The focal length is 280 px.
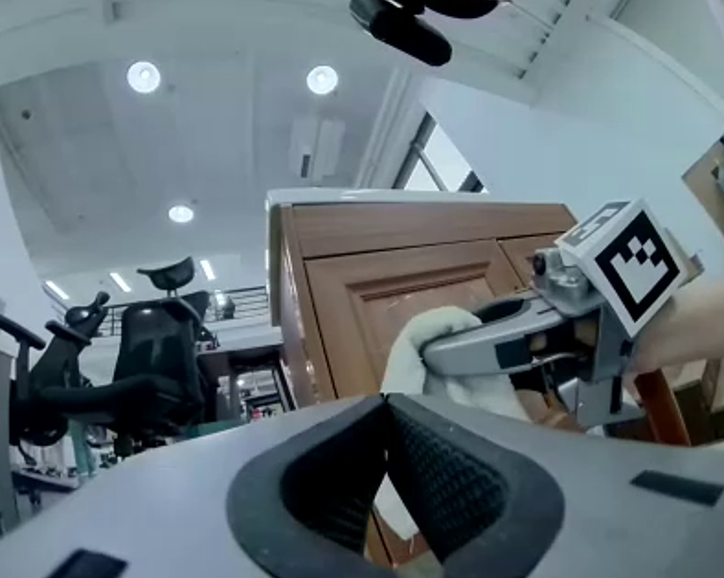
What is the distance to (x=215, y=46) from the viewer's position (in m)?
3.308

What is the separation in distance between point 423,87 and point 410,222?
5479 mm

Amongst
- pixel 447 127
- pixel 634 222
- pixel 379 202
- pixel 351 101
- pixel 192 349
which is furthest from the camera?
pixel 351 101

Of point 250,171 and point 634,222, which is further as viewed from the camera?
point 250,171

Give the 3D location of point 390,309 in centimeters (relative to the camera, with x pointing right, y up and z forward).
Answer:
(3.0, -2.2, 29.4)

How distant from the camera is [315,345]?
0.255 m

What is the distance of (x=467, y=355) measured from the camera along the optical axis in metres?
0.180

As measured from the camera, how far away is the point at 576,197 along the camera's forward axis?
243.3cm

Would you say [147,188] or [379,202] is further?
[147,188]

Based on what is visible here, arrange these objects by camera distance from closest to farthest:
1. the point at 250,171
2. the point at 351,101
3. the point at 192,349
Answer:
the point at 192,349 → the point at 351,101 → the point at 250,171

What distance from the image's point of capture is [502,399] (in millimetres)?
192

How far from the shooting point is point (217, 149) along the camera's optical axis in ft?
17.358

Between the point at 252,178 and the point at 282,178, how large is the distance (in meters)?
0.726

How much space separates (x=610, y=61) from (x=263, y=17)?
3160 millimetres

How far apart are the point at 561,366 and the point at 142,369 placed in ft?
5.469

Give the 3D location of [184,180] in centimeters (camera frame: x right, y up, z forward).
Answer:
(-421.2, 245.2, 568.3)

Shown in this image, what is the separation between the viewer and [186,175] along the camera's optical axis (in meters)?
5.587

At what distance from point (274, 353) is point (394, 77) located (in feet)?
16.414

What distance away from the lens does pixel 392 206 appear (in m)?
0.356

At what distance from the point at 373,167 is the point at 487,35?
167.99 inches

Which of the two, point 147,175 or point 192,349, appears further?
point 147,175

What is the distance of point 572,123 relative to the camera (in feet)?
7.206

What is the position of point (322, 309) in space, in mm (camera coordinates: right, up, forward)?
(-38, -20, 269)
